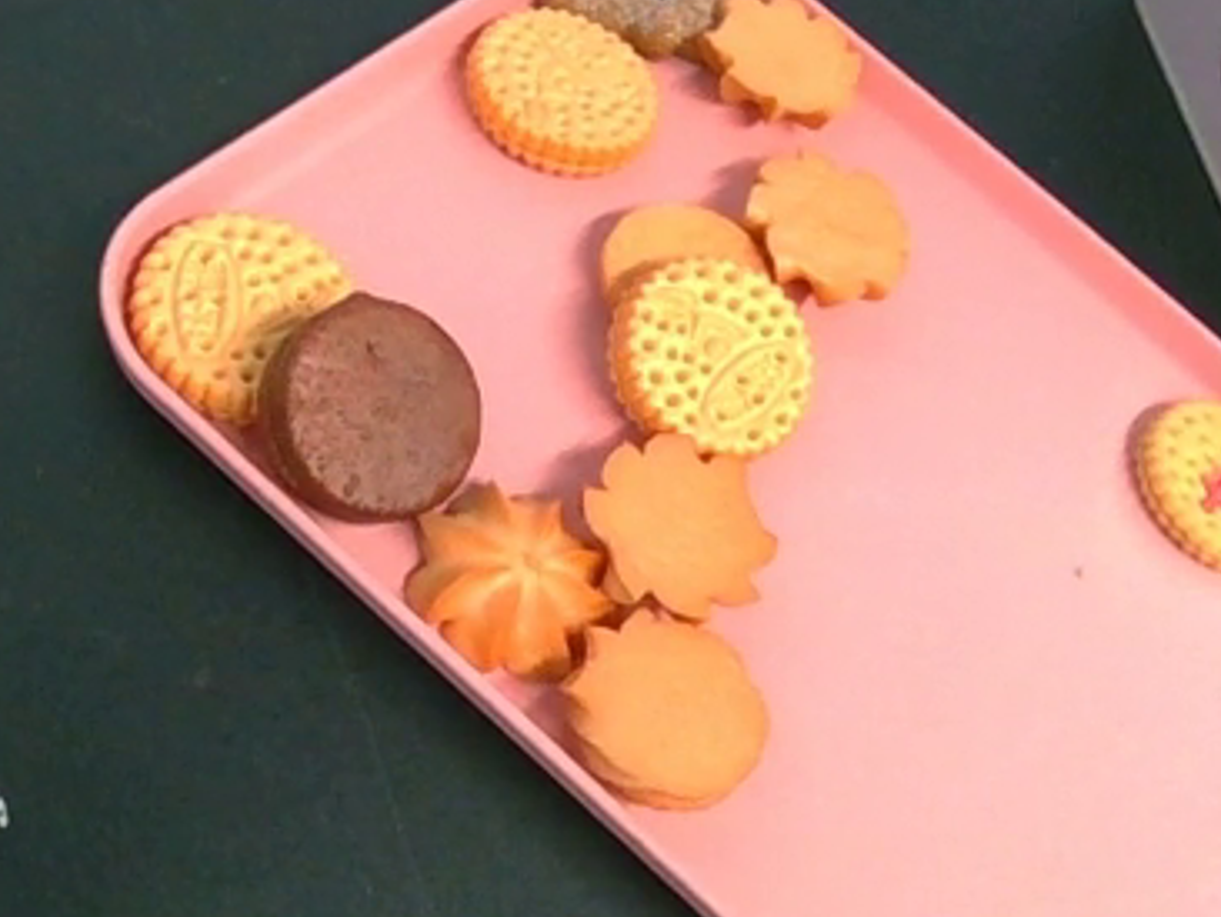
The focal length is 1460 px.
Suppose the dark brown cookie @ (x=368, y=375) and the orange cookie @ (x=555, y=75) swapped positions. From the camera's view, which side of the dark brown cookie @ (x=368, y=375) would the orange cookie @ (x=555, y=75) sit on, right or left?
left
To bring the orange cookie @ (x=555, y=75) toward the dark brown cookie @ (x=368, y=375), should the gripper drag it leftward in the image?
yes
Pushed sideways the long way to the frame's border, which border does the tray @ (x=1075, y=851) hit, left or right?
left
